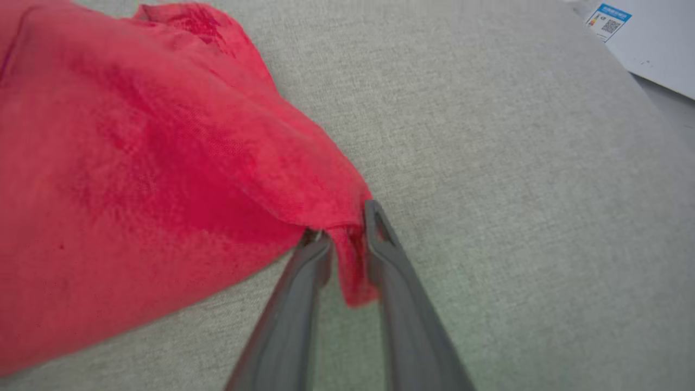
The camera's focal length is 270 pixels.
Does the garment at (136, 163) sit beyond the 6 cm mark from the camera? Yes
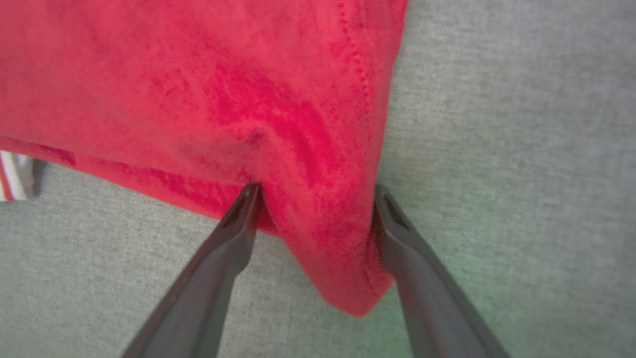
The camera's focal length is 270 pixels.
Does the point at (483, 59) sit beyond the 7 cm mark from the camera? Yes
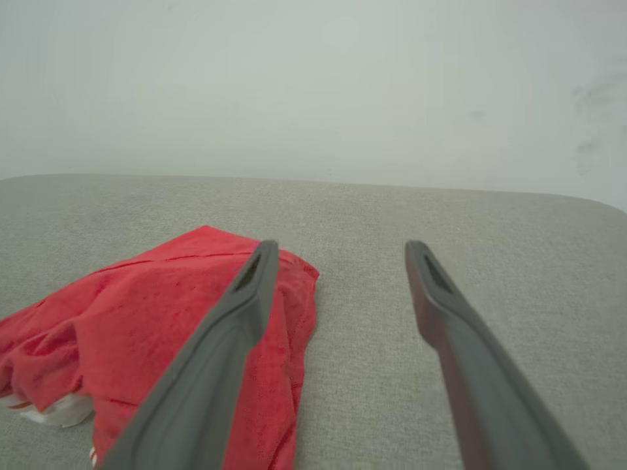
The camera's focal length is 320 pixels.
Does the point at (176, 153) sit beyond the 120 cm mark from the camera? No
